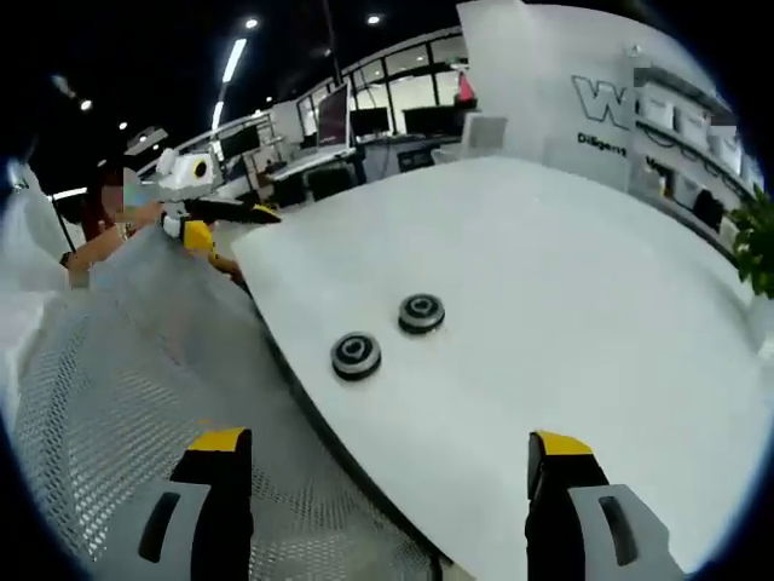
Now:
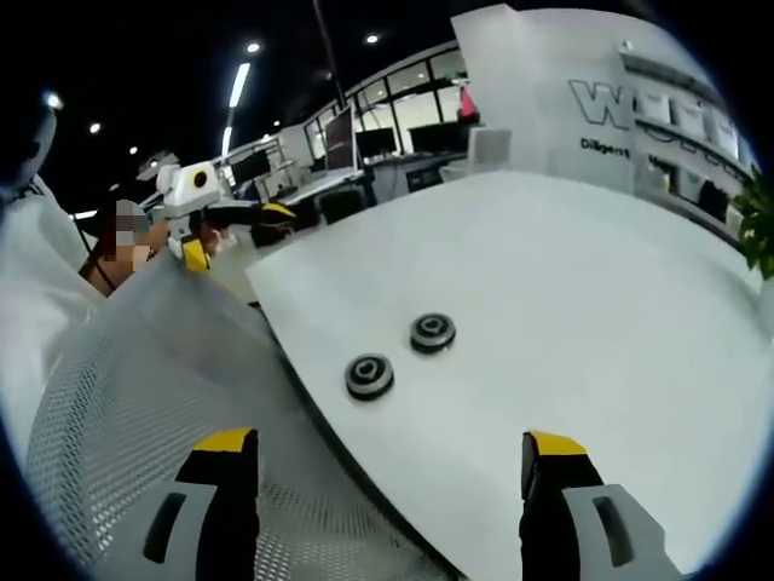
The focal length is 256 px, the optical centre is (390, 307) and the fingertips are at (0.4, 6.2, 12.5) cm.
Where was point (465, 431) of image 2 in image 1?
[455, 418]
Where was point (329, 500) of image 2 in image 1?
[313, 485]
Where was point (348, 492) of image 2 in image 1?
[333, 474]
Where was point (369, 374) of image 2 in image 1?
[356, 354]
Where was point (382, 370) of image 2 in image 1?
[370, 350]
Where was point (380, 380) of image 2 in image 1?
[367, 360]
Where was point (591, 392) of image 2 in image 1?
[586, 386]
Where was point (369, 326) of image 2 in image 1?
[356, 304]
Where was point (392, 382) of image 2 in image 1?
[379, 362]
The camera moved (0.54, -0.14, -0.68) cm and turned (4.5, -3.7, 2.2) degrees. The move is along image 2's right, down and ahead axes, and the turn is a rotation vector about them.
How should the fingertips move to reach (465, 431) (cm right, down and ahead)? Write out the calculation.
Match in image 1: (455, 418)
Lens distortion: too large to triangulate
Depth ~ 16.9 cm
Right of the camera ~ 5.6 cm
Down from the camera ~ 9.2 cm
Offset = (right, down, depth) - fingertips = (5.6, 9.2, 16.9) - (0.4, 6.2, 12.5) = (5.2, 3.0, 4.4) cm
Between the fingers? no
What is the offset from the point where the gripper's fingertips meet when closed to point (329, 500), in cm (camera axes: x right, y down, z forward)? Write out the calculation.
Match in image 1: (313, 485)
Lens distortion: too large to triangulate
Depth ~ 13.6 cm
Right of the camera ~ -4.2 cm
Down from the camera ~ 13.3 cm
Offset = (right, down, depth) - fingertips = (-4.2, 13.3, 13.6) - (0.4, 6.2, 12.5) = (-4.6, 7.1, 1.1) cm
Between the fingers? no
